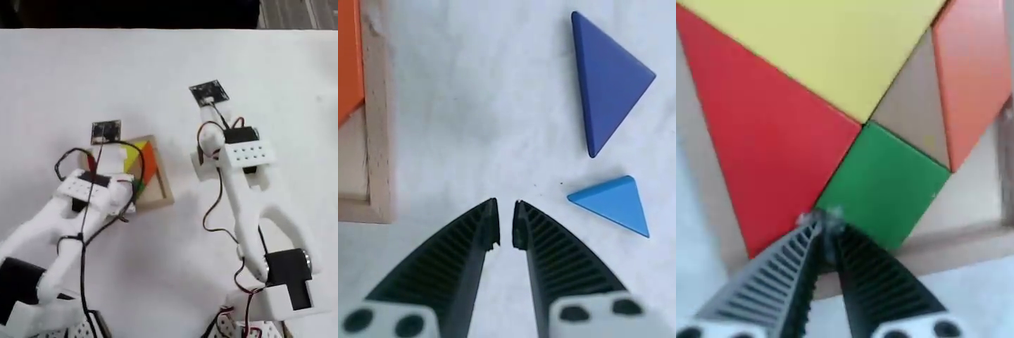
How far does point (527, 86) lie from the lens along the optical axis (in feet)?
0.51

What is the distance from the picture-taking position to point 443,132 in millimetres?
160

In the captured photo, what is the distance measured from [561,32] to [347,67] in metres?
0.10

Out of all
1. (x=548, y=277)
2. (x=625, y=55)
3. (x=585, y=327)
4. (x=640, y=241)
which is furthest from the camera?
(x=640, y=241)

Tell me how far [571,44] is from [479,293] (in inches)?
5.53

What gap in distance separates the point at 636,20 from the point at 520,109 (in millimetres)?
68

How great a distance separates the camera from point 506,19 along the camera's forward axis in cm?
14.7

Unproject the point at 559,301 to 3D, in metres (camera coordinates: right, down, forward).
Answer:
(0.013, 0.033, 0.079)

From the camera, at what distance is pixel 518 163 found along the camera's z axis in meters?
0.16

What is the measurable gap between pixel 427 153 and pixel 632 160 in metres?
0.10

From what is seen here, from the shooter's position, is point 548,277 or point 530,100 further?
point 530,100

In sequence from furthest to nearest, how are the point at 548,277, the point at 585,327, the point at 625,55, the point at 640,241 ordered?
the point at 640,241
the point at 625,55
the point at 548,277
the point at 585,327

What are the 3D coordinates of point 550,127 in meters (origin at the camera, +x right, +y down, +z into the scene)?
(0.022, -0.021, 0.158)

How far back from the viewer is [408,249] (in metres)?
0.17

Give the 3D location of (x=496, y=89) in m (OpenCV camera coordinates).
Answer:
(-0.005, -0.039, 0.155)

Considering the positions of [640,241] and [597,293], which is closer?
[597,293]

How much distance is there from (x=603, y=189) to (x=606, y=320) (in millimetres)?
92

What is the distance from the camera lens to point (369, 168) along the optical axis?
0.519ft

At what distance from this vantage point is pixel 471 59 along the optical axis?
152 mm

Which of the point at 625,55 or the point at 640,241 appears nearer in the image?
the point at 625,55

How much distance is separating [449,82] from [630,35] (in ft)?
0.29

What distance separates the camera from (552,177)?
0.16 m

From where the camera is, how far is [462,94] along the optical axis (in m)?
0.15
